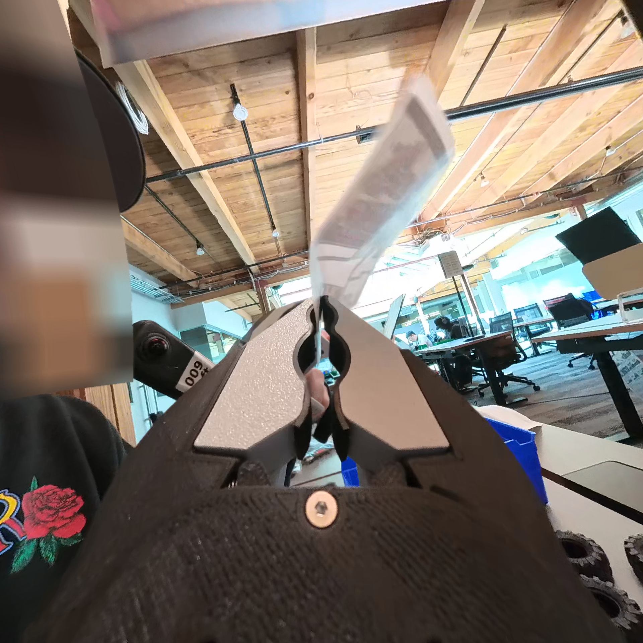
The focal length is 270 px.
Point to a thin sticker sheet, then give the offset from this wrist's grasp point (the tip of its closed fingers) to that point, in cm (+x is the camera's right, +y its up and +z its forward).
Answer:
(379, 194), offset (2.2, 3.3, -5.1)

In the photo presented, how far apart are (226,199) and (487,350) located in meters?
3.880

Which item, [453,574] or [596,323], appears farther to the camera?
[596,323]

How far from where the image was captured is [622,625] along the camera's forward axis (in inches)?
8.41

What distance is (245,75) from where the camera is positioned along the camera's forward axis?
2245mm

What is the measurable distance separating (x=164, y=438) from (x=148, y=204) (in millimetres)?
4178

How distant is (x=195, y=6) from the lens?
125.0cm

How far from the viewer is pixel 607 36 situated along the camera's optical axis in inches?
109.94

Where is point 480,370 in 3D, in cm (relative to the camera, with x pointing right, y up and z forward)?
(240.5, -74.4, 409.1)

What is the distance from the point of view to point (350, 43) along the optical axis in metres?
2.224

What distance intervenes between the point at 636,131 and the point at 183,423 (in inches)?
305.95

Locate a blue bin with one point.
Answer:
(515, 458)

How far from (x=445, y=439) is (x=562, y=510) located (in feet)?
1.638

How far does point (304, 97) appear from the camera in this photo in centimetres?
232.1

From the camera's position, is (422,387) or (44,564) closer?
(422,387)

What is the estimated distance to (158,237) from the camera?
13.200ft

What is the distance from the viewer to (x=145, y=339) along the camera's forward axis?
21.9cm

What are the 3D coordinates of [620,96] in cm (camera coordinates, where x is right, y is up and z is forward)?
(410.4, 308.0, 370.0)
